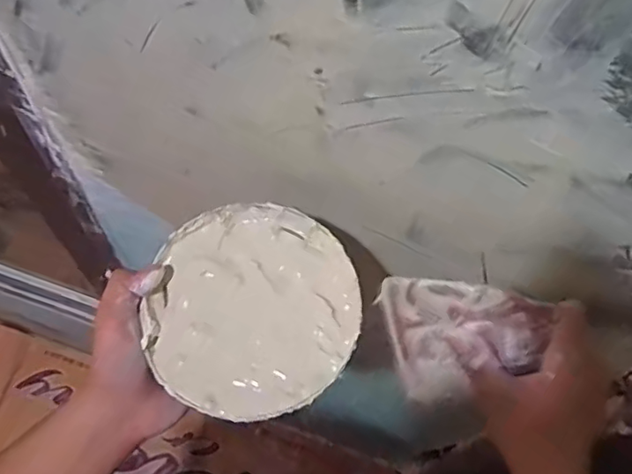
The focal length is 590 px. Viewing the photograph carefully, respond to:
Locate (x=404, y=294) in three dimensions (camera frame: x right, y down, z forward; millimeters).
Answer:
(57, 37, 379)

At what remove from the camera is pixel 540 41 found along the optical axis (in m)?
0.279

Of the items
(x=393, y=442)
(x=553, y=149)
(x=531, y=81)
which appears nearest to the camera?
(x=531, y=81)

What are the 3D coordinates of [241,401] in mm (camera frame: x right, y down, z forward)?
(-50, 109, 387)

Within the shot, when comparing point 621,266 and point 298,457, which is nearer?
point 621,266

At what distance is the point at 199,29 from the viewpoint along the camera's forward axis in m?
0.351

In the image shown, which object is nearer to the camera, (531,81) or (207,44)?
(531,81)

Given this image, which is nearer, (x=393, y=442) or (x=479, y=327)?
(x=479, y=327)

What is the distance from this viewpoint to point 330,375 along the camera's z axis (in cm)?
39.1

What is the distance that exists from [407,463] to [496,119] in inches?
47.63

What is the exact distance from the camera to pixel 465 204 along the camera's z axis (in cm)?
41.8

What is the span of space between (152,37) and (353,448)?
1260mm

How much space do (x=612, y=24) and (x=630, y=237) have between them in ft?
0.566

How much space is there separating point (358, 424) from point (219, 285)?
112.1cm

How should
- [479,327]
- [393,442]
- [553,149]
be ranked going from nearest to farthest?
[553,149] < [479,327] < [393,442]

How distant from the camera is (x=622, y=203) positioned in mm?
357

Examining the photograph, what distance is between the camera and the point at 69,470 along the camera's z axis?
15.73 inches

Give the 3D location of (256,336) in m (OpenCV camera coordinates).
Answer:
(-0.041, 0.069, 0.401)

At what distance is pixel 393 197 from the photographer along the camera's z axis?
0.436 m

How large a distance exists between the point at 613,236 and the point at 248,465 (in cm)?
123.7

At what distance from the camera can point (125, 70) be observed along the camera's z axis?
40.8 centimetres

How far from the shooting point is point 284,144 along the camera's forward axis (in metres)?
0.421

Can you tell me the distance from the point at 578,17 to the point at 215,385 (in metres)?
0.298
